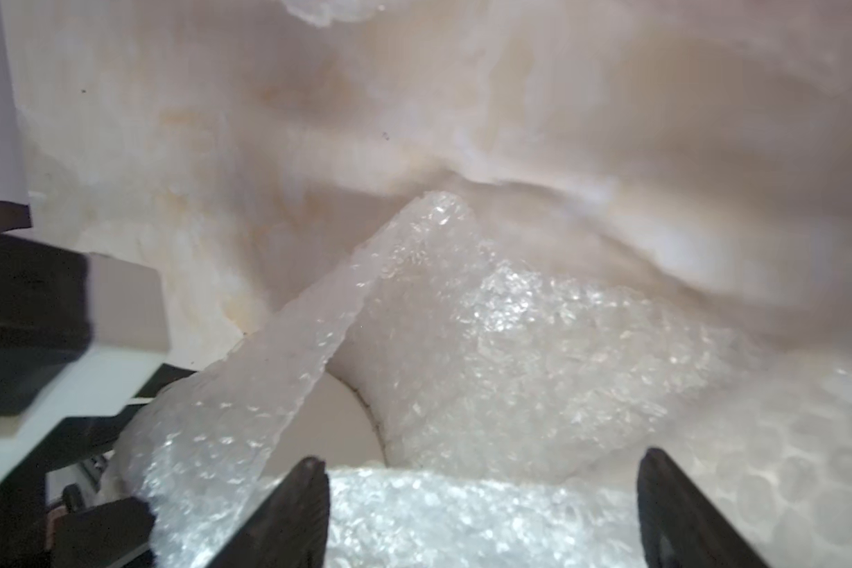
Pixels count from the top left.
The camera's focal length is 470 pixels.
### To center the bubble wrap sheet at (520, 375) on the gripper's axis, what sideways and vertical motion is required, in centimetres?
The alignment correction needed for the bubble wrap sheet at (520, 375) in the gripper's own frame is 1.2 centimetres to the right and 3.5 centimetres down.

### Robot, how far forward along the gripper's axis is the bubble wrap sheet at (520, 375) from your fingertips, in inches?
2.5 inches or so.

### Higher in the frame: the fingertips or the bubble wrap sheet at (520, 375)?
In the frame, the bubble wrap sheet at (520, 375) appears higher than the fingertips.

